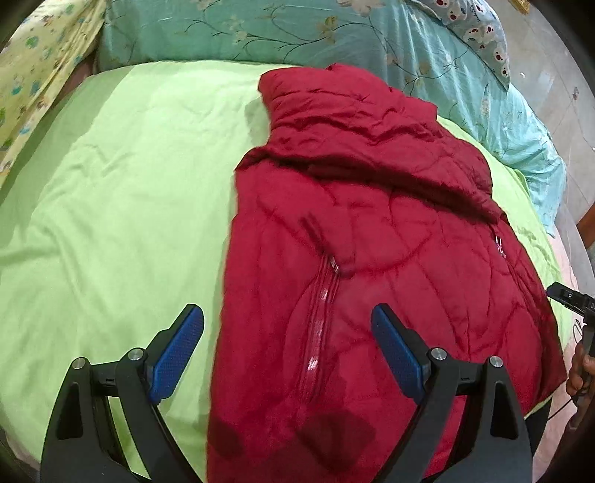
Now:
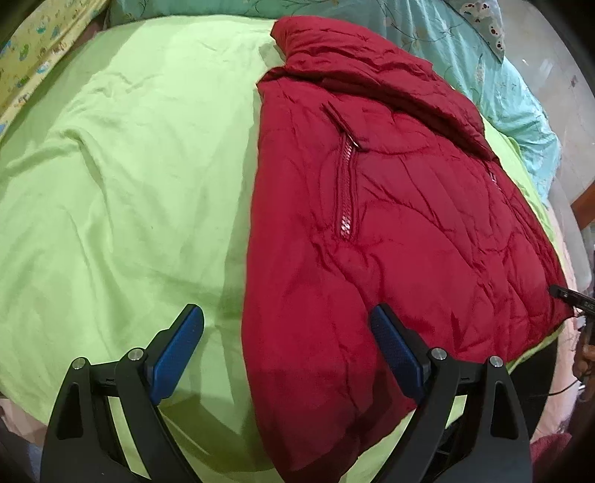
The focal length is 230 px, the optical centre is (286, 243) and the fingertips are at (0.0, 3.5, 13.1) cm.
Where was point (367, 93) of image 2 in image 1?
[362, 176]
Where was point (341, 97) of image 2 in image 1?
[330, 187]
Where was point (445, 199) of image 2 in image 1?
[437, 312]
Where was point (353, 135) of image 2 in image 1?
[335, 258]
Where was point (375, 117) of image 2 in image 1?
[367, 216]
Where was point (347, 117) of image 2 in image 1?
[330, 235]
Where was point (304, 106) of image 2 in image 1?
[281, 221]
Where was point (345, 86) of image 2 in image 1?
[335, 172]
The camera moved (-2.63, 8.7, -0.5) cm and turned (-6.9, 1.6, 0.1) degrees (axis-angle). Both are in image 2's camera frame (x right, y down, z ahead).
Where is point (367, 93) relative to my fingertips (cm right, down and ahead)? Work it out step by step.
Same point in image 1: (362, 176)
Lens distortion: too large to triangulate
Depth by eye ≈ 22.5 cm
Right of the camera ≈ 9.9 cm
Down from the camera ≈ -18.4 cm
From the fingertips = (right, down, depth) - fingertips = (9.9, -18.4, 22.5) - (0.0, 3.5, 13.1) = (9.9, -21.9, 9.4) cm
Between the fingers? no
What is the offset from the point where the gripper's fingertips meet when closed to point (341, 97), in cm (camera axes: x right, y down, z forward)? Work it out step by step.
Same point in image 1: (330, 187)
Lens distortion: too large to triangulate
Depth by eye ≈ 22.2 cm
Right of the camera ≈ 6.3 cm
Down from the camera ≈ -17.0 cm
From the fingertips = (right, down, depth) - fingertips = (6.3, -17.0, 22.2) - (0.0, 3.5, 13.1) = (6.3, -20.5, 9.1) cm
Between the fingers? no
